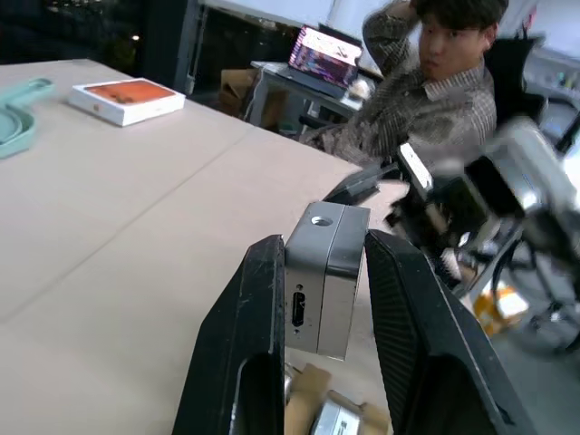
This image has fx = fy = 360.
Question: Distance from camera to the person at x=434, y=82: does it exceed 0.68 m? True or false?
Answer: true

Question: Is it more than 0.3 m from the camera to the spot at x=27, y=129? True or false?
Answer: true

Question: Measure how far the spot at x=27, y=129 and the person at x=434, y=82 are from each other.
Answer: ~0.890 m

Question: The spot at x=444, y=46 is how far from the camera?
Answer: ~0.880 m

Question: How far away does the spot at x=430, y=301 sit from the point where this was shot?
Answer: ~0.065 m

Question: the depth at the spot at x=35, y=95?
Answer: ~0.431 m

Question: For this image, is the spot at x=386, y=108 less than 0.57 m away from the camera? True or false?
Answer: false

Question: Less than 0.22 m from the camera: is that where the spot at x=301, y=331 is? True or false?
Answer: true

